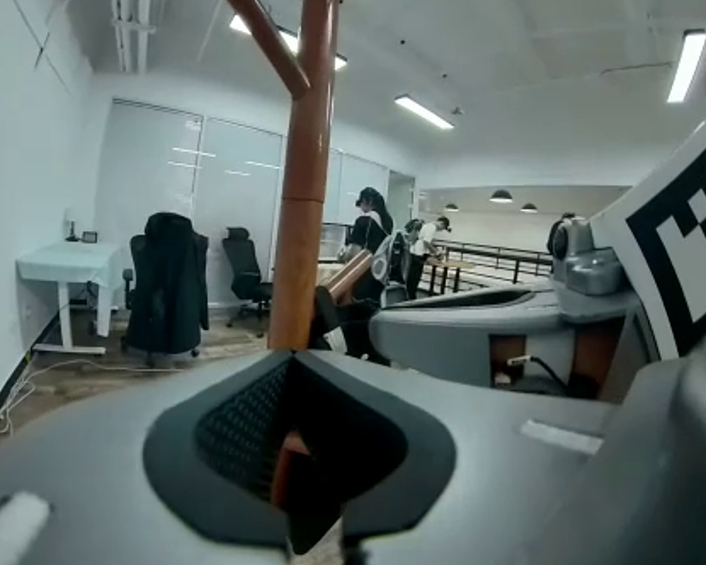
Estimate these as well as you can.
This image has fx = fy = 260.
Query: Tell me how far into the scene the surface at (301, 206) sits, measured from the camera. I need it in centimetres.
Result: Its depth is about 16.7 cm.
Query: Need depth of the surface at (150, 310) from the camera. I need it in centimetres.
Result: Close to 143.6 cm.
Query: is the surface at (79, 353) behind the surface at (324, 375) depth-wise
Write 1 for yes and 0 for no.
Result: 1
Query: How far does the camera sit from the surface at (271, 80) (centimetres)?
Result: 258.3 cm.
